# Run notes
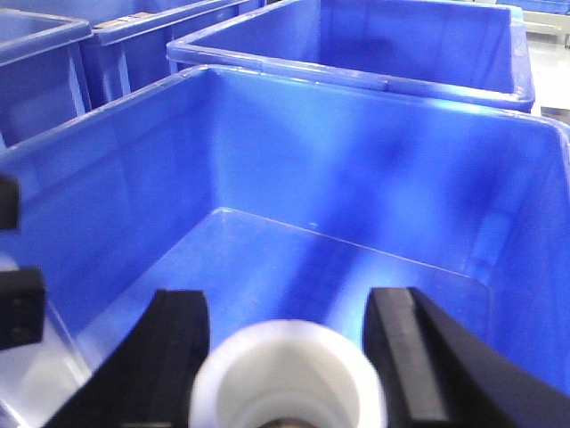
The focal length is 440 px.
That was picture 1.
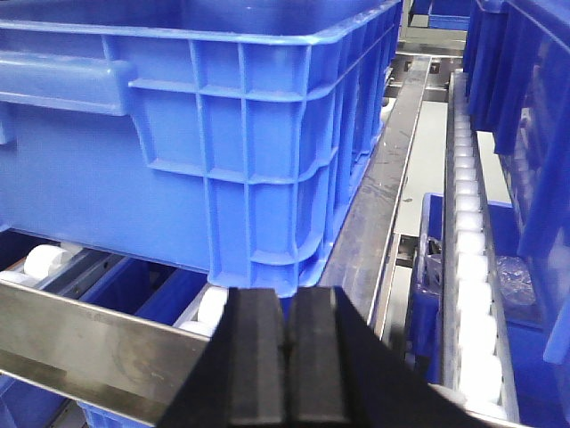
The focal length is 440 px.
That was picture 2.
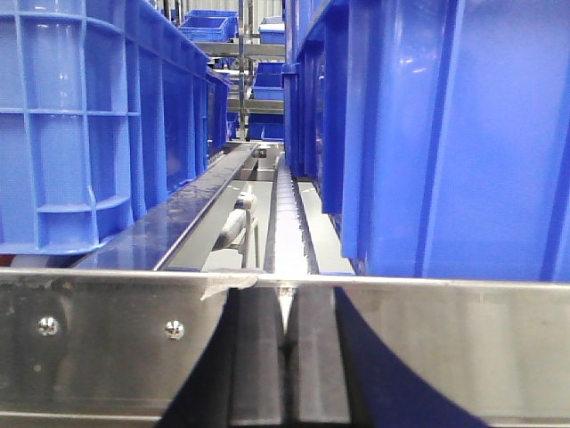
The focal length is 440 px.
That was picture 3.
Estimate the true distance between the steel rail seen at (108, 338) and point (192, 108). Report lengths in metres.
0.390 metres

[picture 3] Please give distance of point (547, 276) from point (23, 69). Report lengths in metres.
0.288 metres

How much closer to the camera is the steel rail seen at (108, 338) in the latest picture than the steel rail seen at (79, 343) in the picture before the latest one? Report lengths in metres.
0.070 metres

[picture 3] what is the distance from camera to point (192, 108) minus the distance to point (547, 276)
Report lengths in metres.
0.330 metres

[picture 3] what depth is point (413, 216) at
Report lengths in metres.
0.227 metres

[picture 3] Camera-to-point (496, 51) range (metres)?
0.205 metres

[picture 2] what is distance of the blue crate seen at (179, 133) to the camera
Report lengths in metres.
0.259 metres

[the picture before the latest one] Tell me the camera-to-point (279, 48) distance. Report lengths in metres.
0.213 metres

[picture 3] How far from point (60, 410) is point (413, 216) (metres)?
0.194 metres

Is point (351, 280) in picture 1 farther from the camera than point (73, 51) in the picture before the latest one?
yes

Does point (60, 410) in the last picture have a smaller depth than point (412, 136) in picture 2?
yes

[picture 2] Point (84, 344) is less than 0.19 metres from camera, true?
no

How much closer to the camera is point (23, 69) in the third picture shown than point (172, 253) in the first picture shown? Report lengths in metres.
0.224 metres

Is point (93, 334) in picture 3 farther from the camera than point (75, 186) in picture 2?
no

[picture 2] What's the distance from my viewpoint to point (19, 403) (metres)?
0.706 metres

